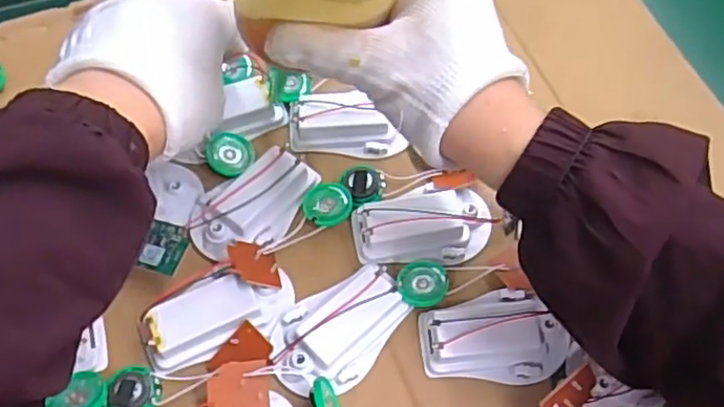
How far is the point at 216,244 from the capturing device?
385mm

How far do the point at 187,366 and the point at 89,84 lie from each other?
0.149m

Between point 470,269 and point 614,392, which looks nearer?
point 614,392

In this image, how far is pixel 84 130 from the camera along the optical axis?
266 millimetres

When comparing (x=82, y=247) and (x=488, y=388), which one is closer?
(x=82, y=247)

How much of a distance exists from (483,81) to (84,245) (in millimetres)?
164

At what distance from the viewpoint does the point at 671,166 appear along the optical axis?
9.95 inches

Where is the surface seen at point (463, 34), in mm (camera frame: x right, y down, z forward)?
(42, -70, 274)

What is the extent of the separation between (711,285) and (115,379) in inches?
11.29

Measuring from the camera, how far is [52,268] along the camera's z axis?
237mm

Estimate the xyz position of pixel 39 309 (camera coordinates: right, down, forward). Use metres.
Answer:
(-0.104, 0.035, 0.227)

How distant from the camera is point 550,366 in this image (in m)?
0.347

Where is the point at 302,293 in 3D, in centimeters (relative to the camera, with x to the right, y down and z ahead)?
(-3.3, 5.1, 38.0)

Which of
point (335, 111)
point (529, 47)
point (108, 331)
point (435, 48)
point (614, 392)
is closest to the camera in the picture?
point (435, 48)

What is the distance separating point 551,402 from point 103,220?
8.48 inches

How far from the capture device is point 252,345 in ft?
1.150

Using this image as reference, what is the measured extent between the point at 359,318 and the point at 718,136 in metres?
0.259

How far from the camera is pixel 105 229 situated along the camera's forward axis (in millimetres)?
260

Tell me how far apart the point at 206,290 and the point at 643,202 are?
226mm

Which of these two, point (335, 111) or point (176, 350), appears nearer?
point (176, 350)

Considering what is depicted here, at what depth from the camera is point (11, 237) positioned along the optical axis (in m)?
0.230

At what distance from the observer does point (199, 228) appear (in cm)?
38.8

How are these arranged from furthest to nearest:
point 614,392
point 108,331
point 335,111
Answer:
point 335,111 → point 108,331 → point 614,392
